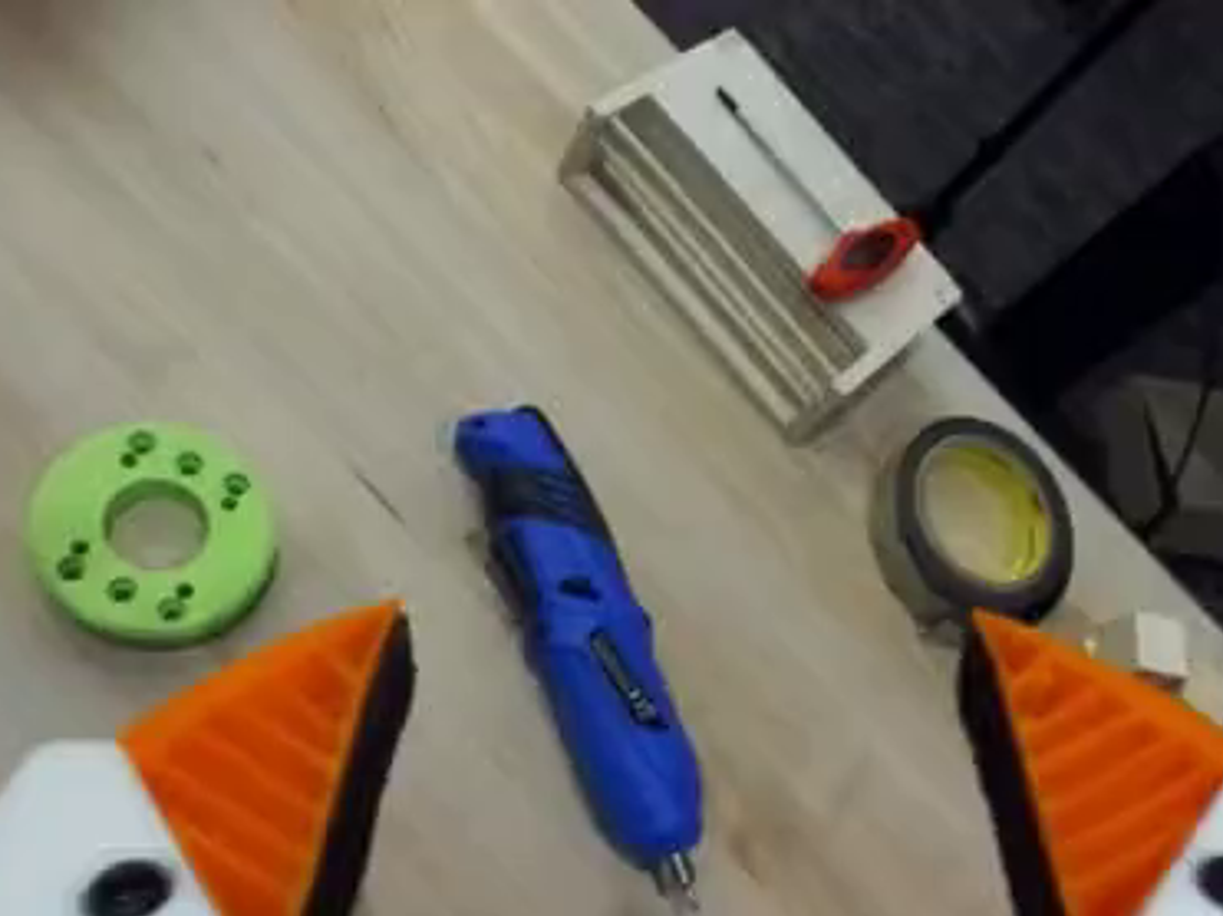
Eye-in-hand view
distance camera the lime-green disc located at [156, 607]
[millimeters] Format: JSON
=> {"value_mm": 452}
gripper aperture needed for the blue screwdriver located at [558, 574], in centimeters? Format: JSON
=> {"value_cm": 4.9}
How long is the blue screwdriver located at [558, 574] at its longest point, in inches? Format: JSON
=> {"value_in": 8.5}
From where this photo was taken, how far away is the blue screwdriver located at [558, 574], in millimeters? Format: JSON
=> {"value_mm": 499}
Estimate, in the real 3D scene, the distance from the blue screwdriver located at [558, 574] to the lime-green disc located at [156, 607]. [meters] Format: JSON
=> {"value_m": 0.155}
